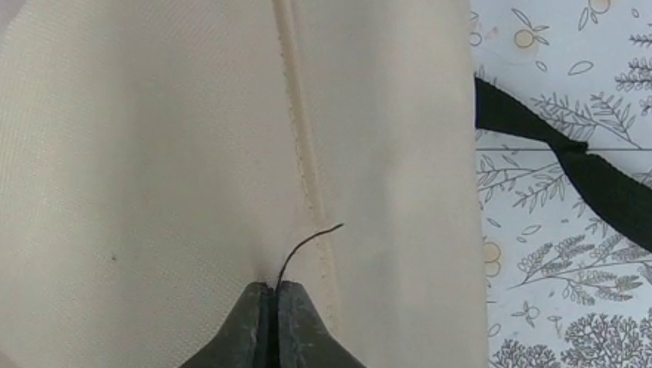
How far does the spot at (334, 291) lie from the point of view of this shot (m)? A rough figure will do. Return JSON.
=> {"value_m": 0.22}
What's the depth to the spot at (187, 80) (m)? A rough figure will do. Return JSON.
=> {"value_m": 0.21}
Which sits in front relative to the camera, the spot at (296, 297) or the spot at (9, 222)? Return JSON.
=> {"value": "spot at (296, 297)"}
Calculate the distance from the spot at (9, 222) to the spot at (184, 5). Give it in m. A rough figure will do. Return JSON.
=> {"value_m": 0.09}
